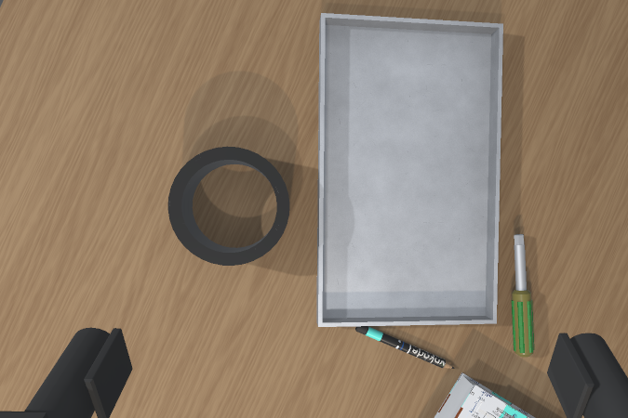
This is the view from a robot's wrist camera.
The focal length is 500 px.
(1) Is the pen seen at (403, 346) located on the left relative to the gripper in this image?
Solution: no
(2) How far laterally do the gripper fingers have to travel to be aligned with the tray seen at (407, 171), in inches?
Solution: 2.3 in to the right
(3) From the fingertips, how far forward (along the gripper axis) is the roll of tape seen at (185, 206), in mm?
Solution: roughly 281 mm
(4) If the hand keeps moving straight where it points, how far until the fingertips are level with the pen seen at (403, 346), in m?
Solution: roughly 0.258 m
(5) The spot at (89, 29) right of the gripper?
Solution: no
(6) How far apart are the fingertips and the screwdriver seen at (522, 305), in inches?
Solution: roughly 15.6 in
